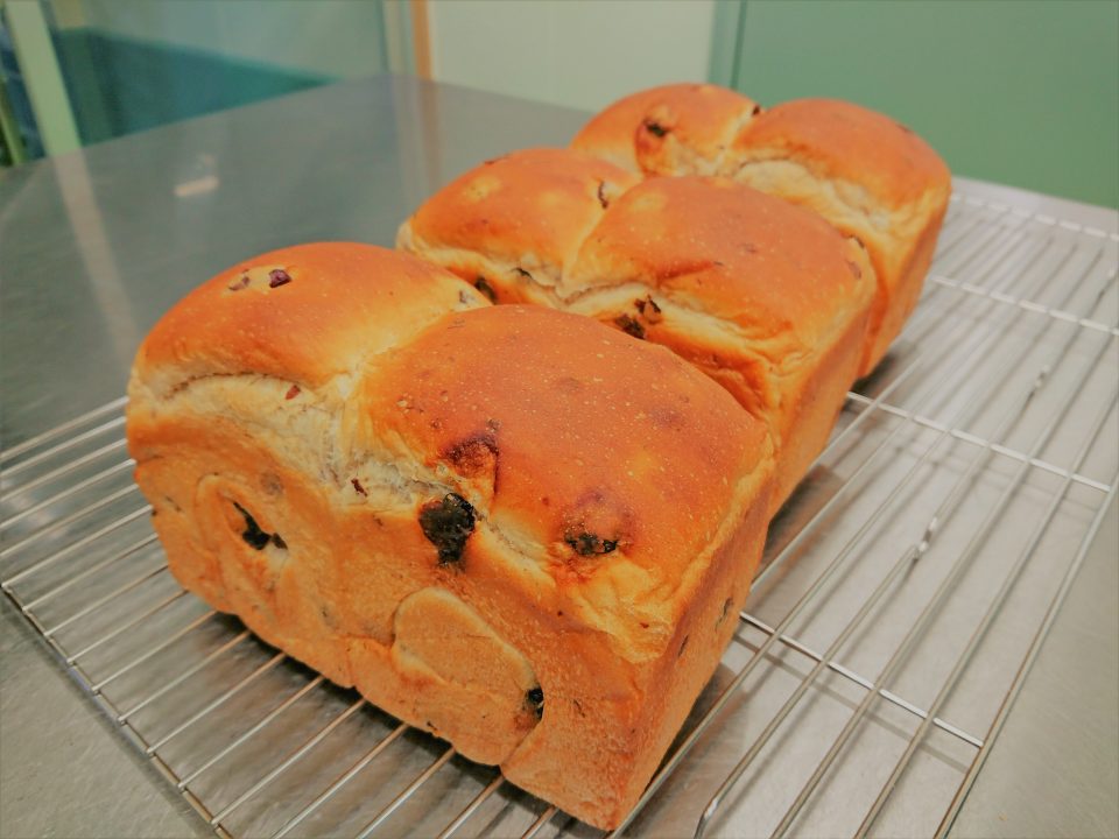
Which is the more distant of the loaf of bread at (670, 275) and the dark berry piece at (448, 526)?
loaf of bread
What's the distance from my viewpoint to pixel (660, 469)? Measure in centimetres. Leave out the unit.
33.3
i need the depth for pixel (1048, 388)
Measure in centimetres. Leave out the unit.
55.6
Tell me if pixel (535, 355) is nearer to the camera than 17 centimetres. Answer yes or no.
No.
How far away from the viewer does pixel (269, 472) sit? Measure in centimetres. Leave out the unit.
37.3
